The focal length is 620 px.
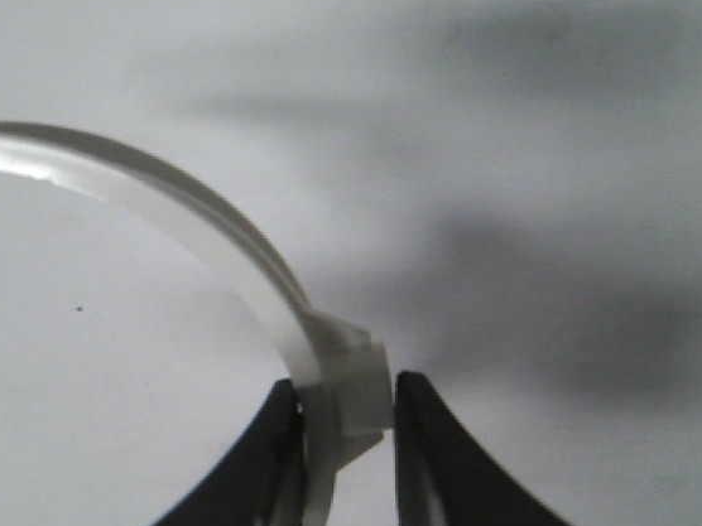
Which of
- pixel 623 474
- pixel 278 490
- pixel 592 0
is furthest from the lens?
pixel 623 474

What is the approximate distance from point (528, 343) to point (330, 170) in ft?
0.28

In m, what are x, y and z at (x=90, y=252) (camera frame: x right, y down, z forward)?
(-0.086, -0.003, 0.206)

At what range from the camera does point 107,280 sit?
0.682 feet

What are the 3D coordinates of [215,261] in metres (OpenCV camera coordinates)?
(-0.023, 0.000, 0.103)

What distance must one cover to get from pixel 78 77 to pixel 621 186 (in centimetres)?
16.9

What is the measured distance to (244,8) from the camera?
18.4 centimetres

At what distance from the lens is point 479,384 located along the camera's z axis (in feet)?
0.69

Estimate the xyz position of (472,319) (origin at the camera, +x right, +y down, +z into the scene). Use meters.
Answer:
(0.040, 0.019, 0.204)

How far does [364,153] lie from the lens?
192 millimetres

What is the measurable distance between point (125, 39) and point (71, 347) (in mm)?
104

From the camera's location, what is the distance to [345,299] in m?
0.20

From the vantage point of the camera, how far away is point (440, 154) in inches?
7.52

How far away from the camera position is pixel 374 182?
0.637ft

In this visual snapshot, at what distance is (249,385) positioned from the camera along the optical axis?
0.703ft

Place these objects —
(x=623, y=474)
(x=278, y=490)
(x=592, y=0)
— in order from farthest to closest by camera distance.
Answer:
(x=623, y=474), (x=592, y=0), (x=278, y=490)

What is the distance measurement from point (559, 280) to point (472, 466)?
13.1cm

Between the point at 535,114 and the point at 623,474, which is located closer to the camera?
the point at 535,114

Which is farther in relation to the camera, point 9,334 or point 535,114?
point 9,334

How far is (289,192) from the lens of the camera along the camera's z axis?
197mm

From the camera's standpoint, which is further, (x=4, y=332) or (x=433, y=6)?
(x=4, y=332)

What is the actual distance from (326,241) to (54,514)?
0.15 metres
